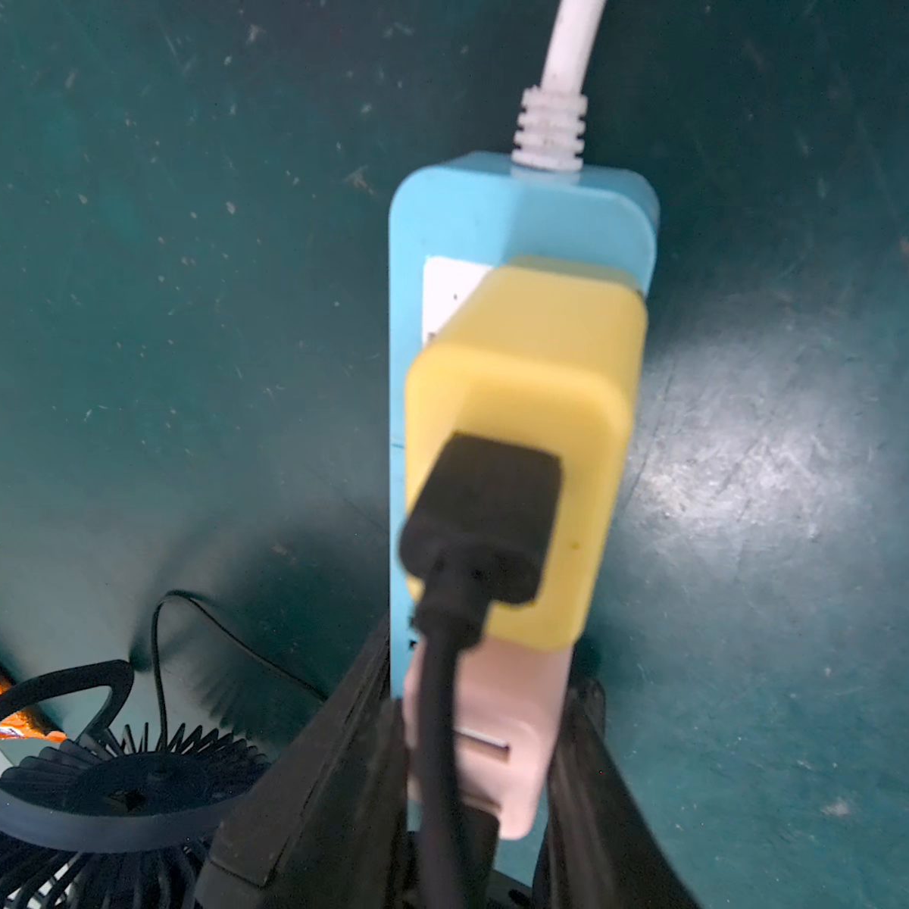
[request] How far off is the round black plastic fan from the hand's fingertips? Use inches. Round it. Just the number.
[reply] 7
[request] How far off is the light-blue power strip from the hand's fingertips? Use inches. Round it. Just the number.
[reply] 3
